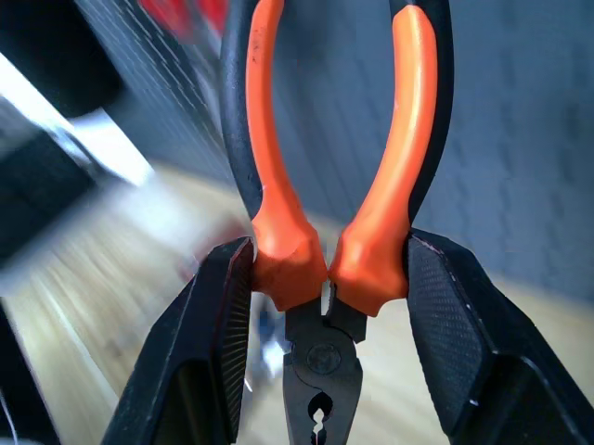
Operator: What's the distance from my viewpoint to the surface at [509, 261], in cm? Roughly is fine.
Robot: Around 27 centimetres.
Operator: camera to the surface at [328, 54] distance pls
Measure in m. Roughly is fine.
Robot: Roughly 0.23 metres.
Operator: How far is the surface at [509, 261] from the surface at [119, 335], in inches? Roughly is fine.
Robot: Somewhere around 15 inches.
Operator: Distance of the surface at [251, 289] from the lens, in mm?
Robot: Depth: 93 millimetres.
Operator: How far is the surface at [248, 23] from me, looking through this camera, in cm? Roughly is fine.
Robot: It's 9 centimetres away.
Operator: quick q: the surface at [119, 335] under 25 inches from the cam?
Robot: yep
